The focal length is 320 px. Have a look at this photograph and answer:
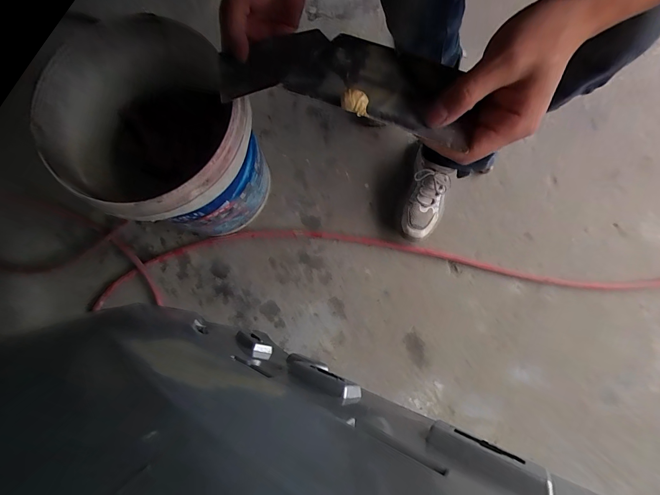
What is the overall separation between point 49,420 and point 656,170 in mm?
1252

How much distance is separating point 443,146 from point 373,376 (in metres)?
0.622

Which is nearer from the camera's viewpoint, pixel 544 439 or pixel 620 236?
pixel 544 439

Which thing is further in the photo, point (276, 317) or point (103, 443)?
point (276, 317)

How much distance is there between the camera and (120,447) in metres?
0.360

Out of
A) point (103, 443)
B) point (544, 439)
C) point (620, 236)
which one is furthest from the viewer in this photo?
point (620, 236)

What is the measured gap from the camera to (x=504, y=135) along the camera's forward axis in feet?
0.719

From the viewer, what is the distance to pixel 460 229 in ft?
2.614

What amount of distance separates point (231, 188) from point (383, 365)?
50.8cm

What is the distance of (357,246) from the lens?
2.629 ft

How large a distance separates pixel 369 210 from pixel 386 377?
0.395m

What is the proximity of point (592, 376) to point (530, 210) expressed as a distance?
40.4cm

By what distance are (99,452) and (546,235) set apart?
923 millimetres

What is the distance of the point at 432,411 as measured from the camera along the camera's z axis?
0.742 m

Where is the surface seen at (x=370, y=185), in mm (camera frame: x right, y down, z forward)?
(102, -158, 817)

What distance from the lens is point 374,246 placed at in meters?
0.797

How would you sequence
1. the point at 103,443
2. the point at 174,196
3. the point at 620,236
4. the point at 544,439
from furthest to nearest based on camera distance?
the point at 620,236 → the point at 544,439 → the point at 174,196 → the point at 103,443

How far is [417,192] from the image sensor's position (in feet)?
2.407

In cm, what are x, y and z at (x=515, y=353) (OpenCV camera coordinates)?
(43.1, 24.7, 76.7)

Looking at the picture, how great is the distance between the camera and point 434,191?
0.726 meters

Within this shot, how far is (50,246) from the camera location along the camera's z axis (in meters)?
0.690

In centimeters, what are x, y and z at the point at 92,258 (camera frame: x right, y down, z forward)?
(-57.1, 2.7, 76.1)
